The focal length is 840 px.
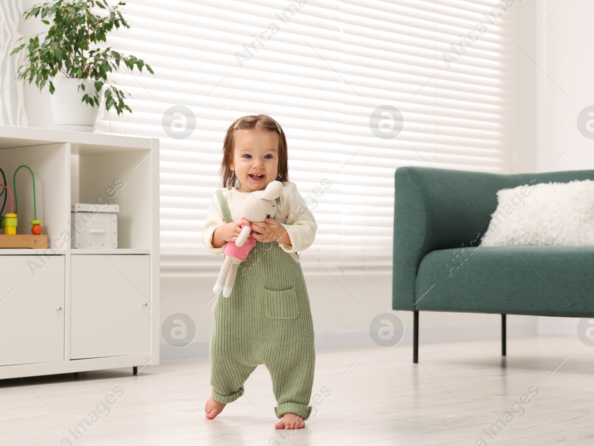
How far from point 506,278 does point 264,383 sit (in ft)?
2.95

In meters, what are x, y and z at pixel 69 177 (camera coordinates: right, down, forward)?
(-0.72, -0.14, 2.63)

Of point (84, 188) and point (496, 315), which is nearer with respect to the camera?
point (84, 188)

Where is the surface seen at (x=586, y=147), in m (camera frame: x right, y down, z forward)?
(1.57, -0.41, 4.56)

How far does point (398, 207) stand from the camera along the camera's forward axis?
3061 mm

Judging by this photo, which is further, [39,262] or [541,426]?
[39,262]

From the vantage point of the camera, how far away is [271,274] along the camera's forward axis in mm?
1809

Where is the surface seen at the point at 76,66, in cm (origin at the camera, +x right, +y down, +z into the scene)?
(-74, -53, 281)

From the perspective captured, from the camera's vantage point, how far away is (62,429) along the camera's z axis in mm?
1768

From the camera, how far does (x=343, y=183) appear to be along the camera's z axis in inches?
153

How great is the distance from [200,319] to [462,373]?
1096 mm

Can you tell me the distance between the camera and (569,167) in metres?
4.62

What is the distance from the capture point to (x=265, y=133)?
179 cm

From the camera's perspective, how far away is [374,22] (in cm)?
411

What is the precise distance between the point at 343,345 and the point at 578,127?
189cm

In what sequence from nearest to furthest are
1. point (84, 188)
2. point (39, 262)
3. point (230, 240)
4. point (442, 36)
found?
point (230, 240) → point (39, 262) → point (84, 188) → point (442, 36)

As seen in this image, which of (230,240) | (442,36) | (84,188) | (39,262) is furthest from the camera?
(442,36)

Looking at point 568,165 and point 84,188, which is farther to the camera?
point 568,165

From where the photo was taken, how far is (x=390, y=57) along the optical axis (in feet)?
13.7

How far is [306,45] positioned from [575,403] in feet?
7.18

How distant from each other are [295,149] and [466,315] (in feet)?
4.61

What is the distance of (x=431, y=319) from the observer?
4260mm

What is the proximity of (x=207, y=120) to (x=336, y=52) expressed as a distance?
0.83 meters
